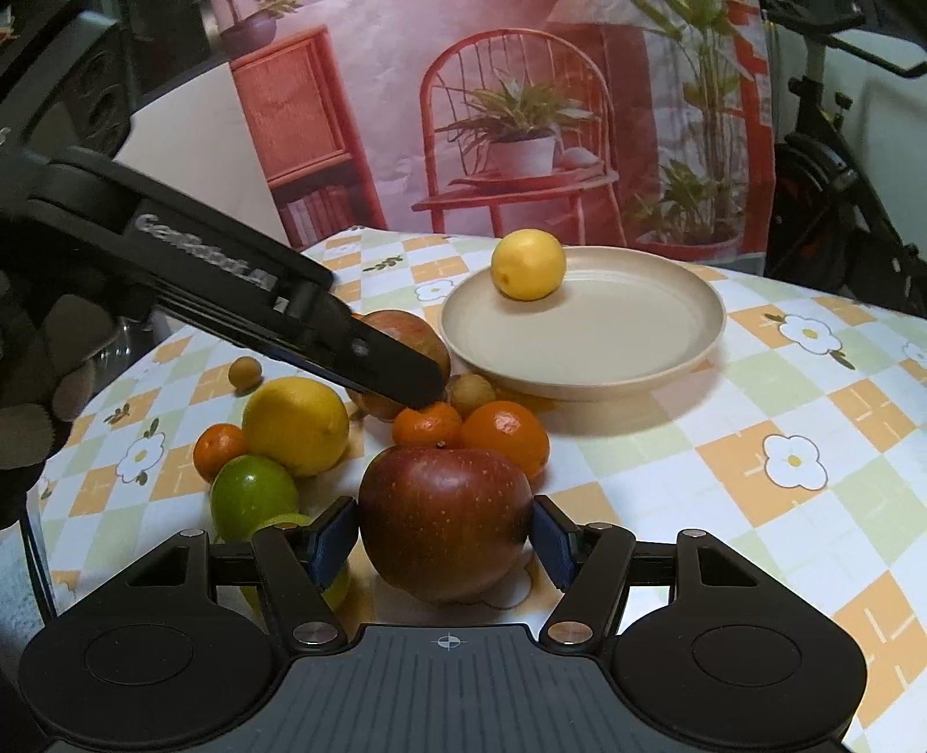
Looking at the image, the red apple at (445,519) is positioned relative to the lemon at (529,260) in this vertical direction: down.
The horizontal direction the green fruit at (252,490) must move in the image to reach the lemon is right.
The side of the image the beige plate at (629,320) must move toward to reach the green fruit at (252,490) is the left.
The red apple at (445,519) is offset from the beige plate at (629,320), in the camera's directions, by 0.133 m to the left, 0.092 m down and 0.169 m back.
